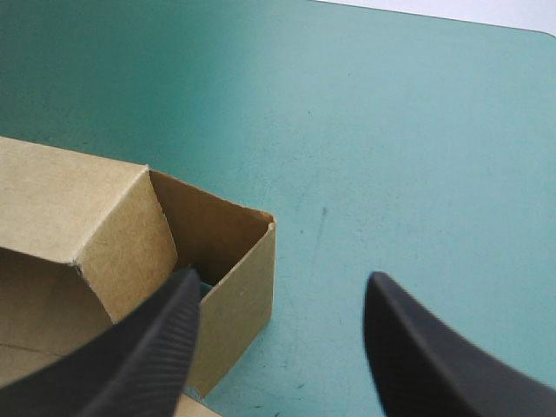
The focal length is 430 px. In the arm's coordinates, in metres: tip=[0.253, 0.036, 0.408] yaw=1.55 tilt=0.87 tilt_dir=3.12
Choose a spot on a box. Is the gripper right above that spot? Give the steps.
Box: at (97, 229)
Where the gripper would land: (272, 390)
Error right in the image ≈ -0.112 m
Error up in the image ≈ 0.075 m
Image right, in the arm's axes = (cos(yaw), sin(yaw)) = (cos(1.55), sin(1.55)) = (0.021, 1.000)
Image up, in the arm's axes = (-sin(yaw), cos(yaw)) = (-1.000, 0.021)
Move = error right × image right + error up × image up = -0.112 × (0.021, 1.000) + 0.075 × (-1.000, 0.021) = (-0.077, -0.110) m
New position = tip + move = (0.253, 0.036) + (-0.077, -0.110) = (0.176, -0.074) m
Distance to move = √((-0.077)² + (-0.110)²) = 0.134 m
Lined up (within 0.02 m)? 0.134 ≥ 0.02, so no
